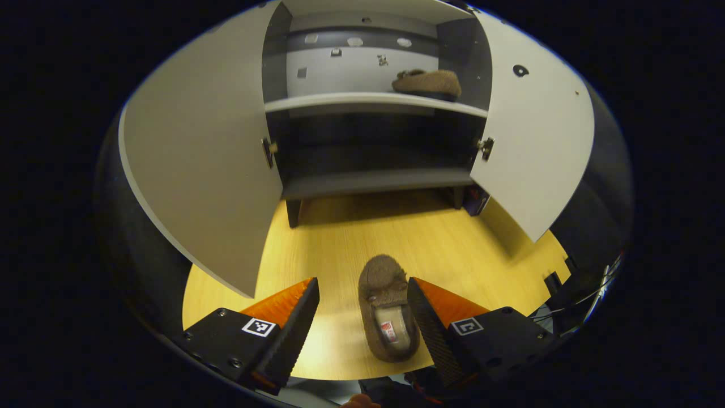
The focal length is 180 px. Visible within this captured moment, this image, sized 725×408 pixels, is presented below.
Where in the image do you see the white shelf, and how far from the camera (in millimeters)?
(340, 100), 252 millimeters

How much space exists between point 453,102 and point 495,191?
9.31 inches

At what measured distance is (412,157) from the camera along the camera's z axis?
1.513 ft

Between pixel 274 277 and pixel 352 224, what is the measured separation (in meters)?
0.235

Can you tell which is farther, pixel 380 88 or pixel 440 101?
pixel 380 88

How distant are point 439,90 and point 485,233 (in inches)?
17.20

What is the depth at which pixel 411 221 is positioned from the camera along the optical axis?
451mm

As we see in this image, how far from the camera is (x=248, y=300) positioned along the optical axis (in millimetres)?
276

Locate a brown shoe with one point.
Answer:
(387, 309)

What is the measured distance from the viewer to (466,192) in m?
0.483

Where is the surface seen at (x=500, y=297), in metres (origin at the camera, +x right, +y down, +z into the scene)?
(0.305, 0.228, 0.264)

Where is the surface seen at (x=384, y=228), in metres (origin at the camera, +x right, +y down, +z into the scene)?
(0.053, 0.060, 0.435)

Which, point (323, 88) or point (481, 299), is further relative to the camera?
point (323, 88)

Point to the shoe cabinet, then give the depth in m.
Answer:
(374, 181), 0.373 m

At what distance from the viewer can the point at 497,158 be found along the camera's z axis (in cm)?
30.2

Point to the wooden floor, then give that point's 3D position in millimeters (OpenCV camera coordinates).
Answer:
(442, 238), at (195, 87, 409)

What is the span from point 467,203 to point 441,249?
21.6cm

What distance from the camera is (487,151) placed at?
0.324 metres

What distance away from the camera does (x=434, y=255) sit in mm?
368

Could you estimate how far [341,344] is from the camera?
230mm
